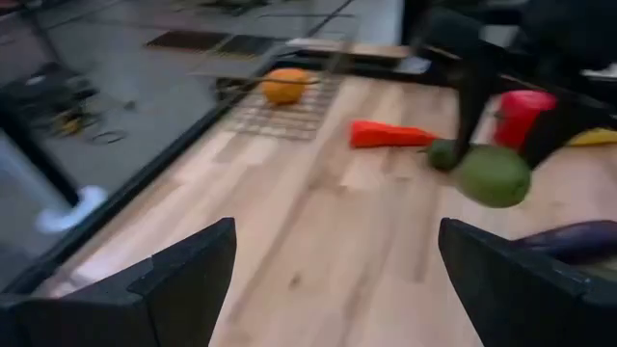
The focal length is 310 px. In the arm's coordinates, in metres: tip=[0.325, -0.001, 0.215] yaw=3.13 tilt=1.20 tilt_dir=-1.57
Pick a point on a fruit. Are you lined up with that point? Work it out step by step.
Fruit: at (492, 173)
Spot straight below the gripper: below the image
Offset right in the image ≈ 0.118 m
Offset up in the image ≈ 0.100 m
Image right, in the arm's axes = (cos(yaw), sin(yaw)) = (cos(3.13), sin(3.13)) = (-1.000, 0.012)
Image up, in the arm's axes = (-sin(yaw), cos(yaw)) = (-0.012, -1.000)
Move = offset right * image right + offset up * image up = 0.118 * (-1.000, 0.012) + 0.100 * (-0.012, -1.000) = (-0.119, -0.099) m
Target = tip + move = (0.325, -0.001) + (-0.119, -0.099) = (0.206, -0.100) m
Length of the move = sqrt((-0.119)^2 + (-0.099)^2) = 0.155 m
Lined up (within 0.02 m)? 0.155 >= 0.02, so no
